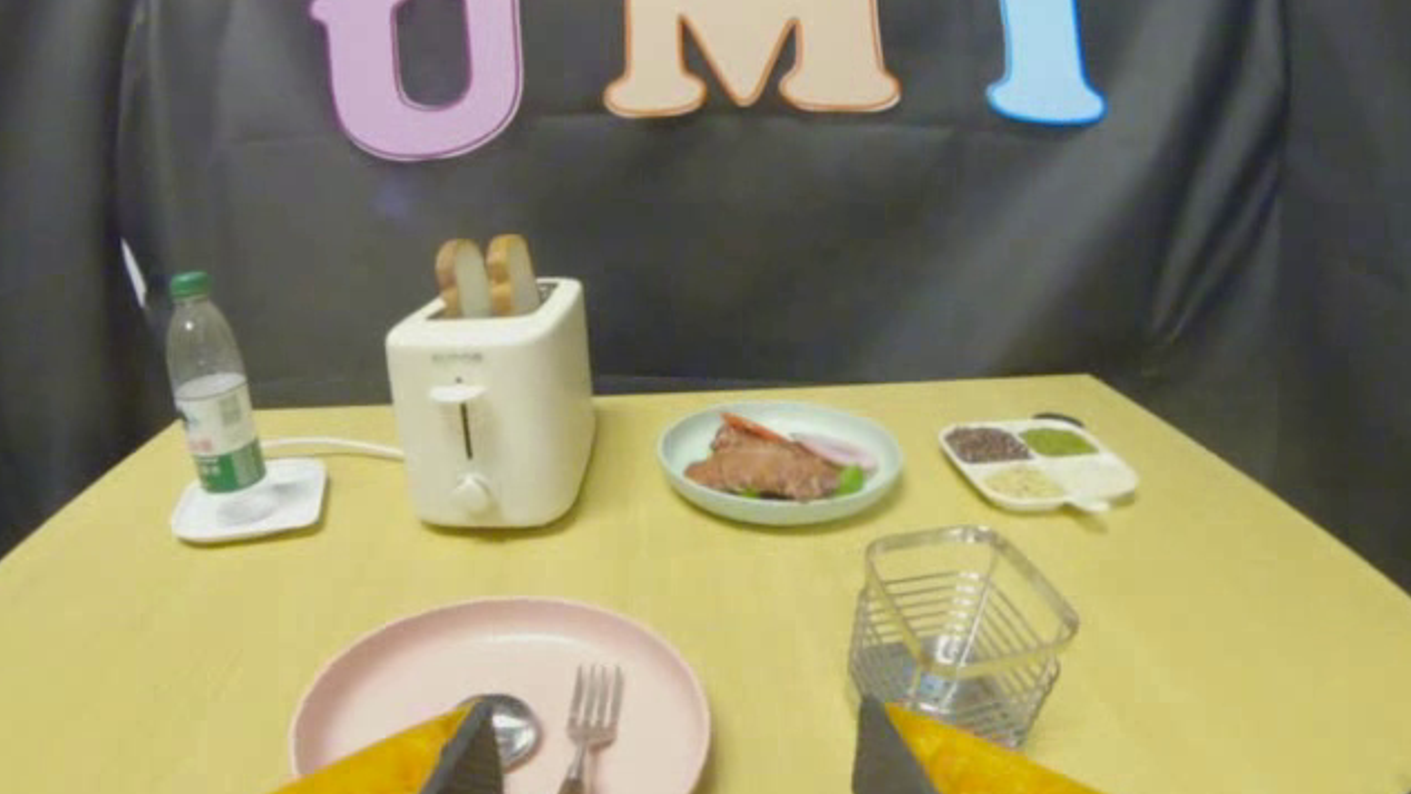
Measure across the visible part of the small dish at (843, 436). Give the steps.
Actual size ≈ 20.5 cm
Opposite edges: (660, 463), (903, 463)
Apparent size = 903 − 660 = 243 px
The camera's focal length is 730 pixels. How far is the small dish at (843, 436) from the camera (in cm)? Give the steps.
Distance from the camera = focal length × actual size ÷ apparent size = 730 × 20.5 ÷ 243 = 61.6 cm
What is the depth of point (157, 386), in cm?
88.7
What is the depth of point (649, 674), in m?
0.36
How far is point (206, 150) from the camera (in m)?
0.76
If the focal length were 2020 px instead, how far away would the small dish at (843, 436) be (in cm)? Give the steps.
Distance from the camera = focal length × actual size ÷ apparent size = 2020 × 20.5 ÷ 243 = 170.4 cm
